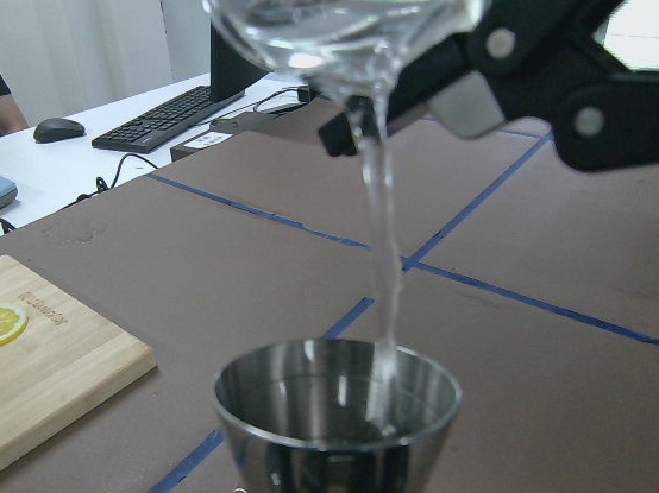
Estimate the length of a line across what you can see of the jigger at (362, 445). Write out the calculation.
Real span ~ 6.4 cm
Edge pixels: (228, 445), (441, 445)
Span in the image = 441 - 228 = 213 px
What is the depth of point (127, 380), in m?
0.402
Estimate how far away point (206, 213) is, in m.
0.642
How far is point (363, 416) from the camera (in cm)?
18.6
